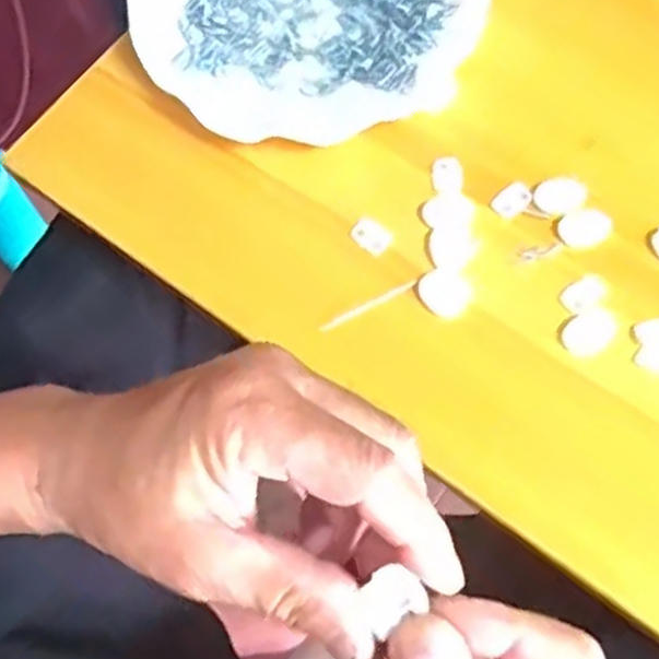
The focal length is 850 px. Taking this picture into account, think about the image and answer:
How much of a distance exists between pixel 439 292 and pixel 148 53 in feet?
0.624

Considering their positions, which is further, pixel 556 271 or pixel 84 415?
pixel 556 271

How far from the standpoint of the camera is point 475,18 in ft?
1.396

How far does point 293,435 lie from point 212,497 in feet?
0.111

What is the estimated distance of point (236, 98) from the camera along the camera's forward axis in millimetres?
420

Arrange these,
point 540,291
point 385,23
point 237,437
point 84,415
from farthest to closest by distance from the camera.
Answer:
1. point 385,23
2. point 540,291
3. point 84,415
4. point 237,437

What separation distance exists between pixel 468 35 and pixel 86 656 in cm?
35.1

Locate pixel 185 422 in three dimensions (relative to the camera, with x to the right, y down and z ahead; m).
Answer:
(-0.044, 0.028, 0.259)

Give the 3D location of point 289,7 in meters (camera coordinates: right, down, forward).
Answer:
(-0.022, -0.175, 0.450)

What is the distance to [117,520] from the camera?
265 millimetres

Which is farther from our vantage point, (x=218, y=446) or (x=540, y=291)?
(x=540, y=291)

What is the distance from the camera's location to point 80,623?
0.398 meters

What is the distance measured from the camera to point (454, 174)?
1.363ft

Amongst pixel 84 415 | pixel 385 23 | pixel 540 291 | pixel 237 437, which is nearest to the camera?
pixel 237 437

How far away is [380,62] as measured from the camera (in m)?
0.424

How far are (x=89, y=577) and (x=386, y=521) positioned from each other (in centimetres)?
20.4

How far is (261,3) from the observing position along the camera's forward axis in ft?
1.471

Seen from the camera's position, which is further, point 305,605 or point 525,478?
point 525,478

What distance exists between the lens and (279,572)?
0.262 metres

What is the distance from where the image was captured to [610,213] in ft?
1.343

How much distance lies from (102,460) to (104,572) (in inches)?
5.99

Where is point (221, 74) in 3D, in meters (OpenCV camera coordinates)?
(-0.056, -0.131, 0.427)

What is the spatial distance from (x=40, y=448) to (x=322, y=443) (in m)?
0.100
